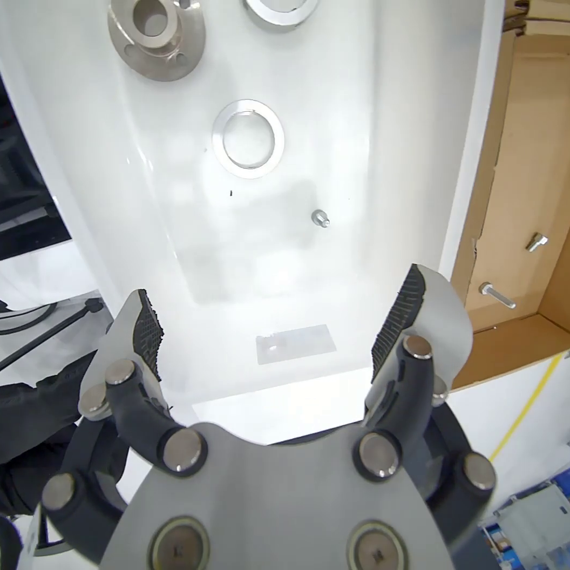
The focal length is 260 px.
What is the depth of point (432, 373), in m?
0.074
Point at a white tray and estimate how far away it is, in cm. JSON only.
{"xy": [383, 135], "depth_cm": 19.8}
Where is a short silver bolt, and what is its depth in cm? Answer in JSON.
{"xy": [537, 241], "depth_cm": 26.9}
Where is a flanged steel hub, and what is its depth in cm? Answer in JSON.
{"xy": [155, 32], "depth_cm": 13.7}
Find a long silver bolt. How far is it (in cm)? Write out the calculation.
Pixel: (497, 294)
Endpoints: (480, 284), (511, 309)
Span in pixels = √((511 - 480)² + (309 - 284)²) = 40 px
Real span ≈ 4.0 cm
Distance = focal length · real span / span in pixels = 260 · 4.0 / 40 = 26.0 cm
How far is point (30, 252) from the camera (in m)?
0.521
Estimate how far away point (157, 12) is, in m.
0.131
